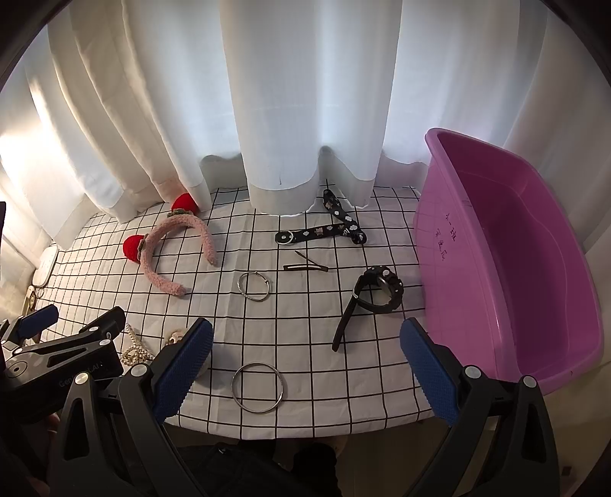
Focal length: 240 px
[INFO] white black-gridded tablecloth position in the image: [306, 329]
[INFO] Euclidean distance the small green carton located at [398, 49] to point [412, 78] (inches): no small green carton in view
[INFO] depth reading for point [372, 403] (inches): 10.3
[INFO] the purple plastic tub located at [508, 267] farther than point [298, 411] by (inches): 2.9
